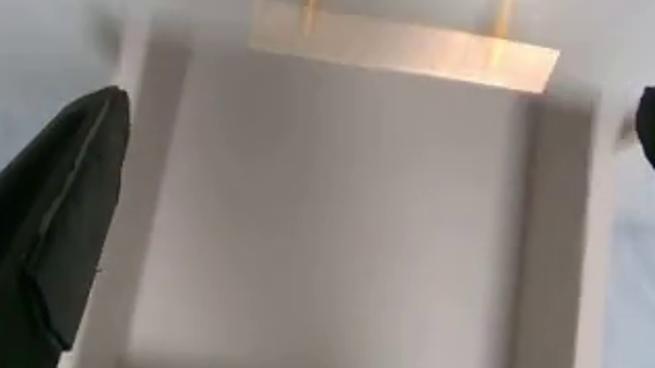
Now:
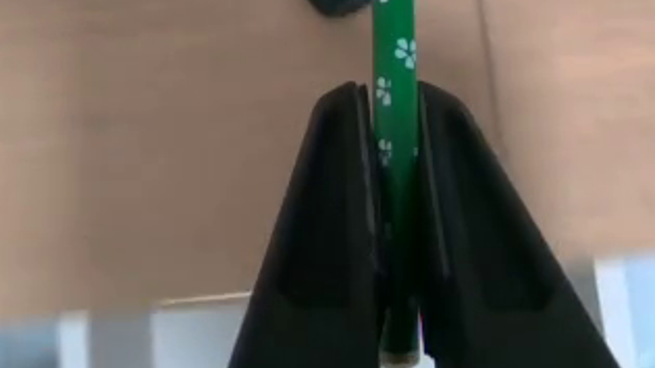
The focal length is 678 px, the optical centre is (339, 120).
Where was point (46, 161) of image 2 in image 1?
out of view
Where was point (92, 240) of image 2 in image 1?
out of view
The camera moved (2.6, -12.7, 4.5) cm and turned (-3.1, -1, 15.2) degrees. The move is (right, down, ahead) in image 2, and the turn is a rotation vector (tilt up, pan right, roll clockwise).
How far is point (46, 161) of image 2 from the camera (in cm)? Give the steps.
In image 1: out of view, so can't triangulate
Estimated depth ≈ 17.1 cm
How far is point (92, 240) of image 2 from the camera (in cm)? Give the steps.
In image 1: out of view, so can't triangulate
Estimated depth ≈ 17.0 cm
